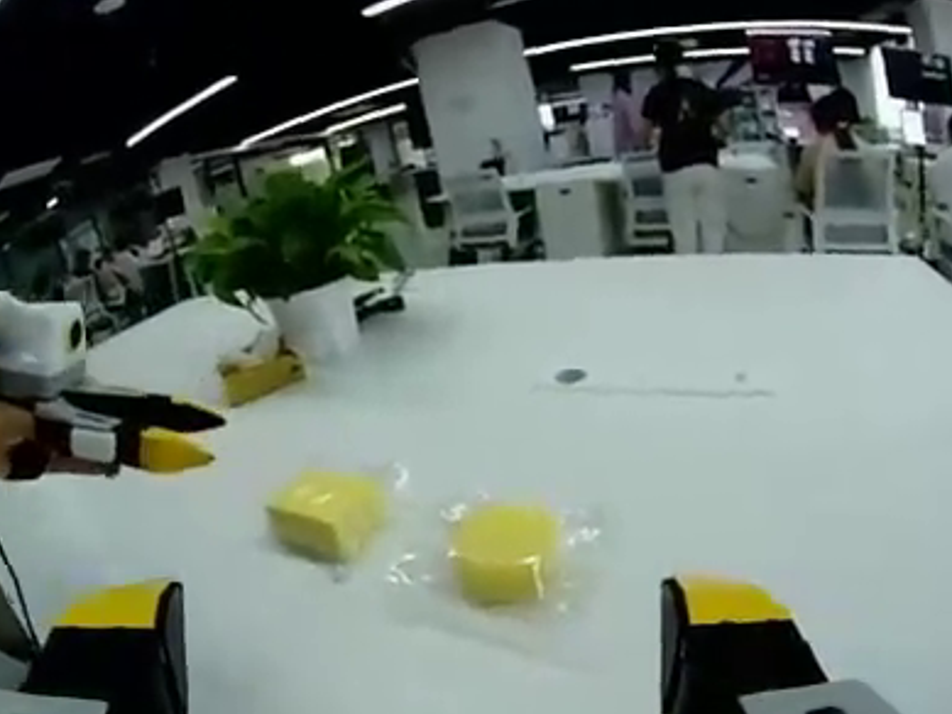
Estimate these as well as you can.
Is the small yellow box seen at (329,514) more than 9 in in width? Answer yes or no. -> No.
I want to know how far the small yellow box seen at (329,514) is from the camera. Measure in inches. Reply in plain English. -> In this image, the depth of the small yellow box seen at (329,514) is roughly 16.4 in.
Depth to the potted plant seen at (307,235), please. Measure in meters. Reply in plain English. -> The potted plant seen at (307,235) is at a depth of 0.783 m.
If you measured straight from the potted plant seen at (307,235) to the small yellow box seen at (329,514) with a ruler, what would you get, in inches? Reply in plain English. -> The 3D distance between the potted plant seen at (307,235) and the small yellow box seen at (329,514) comes to 19.7 in.
